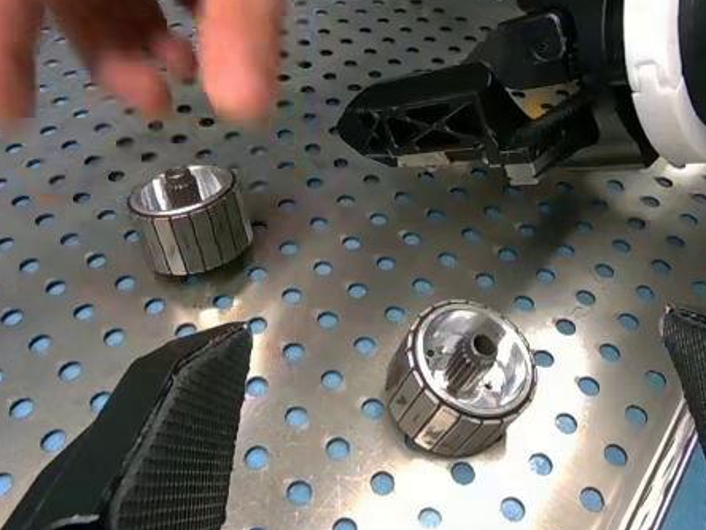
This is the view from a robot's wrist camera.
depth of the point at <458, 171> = 24 centimeters
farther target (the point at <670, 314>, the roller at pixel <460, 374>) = The roller at pixel <460, 374>
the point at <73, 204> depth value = 22 centimeters
